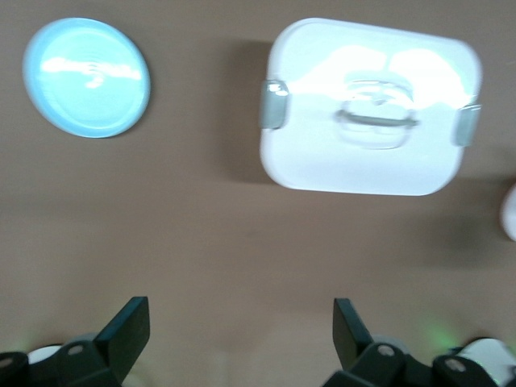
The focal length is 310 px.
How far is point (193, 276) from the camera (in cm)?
65.2
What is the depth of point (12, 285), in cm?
59.6
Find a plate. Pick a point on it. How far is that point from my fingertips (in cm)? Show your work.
Where the fingertips would meet: at (240, 315), depth ~ 16.4 cm
Plate: at (86, 78), depth ~ 51.6 cm
Ahead = object depth - fingertip depth = 51.6 - 16.4 = 35.2 cm
Right of the fingertips ~ -27.9 cm
Down from the fingertips ~ -25.9 cm
Straight-line distance = sqrt(ahead**2 + right**2 + down**2) = sqrt(35.2**2 + (-27.9)**2 + (-25.9)**2) = 51.8 cm
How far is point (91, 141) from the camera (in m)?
0.550
